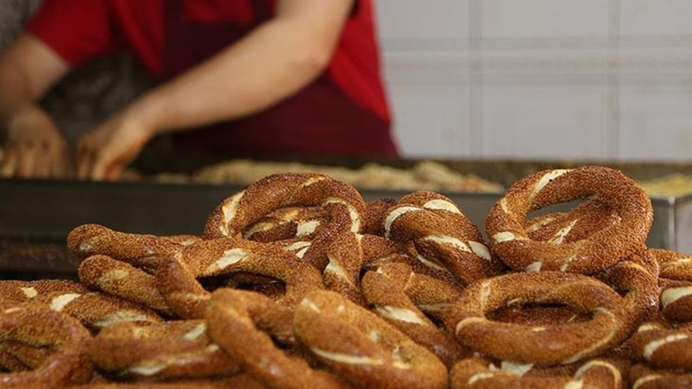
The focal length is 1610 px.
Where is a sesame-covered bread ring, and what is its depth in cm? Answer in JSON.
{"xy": [540, 336], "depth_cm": 136.7}
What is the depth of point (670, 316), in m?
1.41
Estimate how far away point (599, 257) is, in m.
1.44
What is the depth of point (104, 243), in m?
1.51
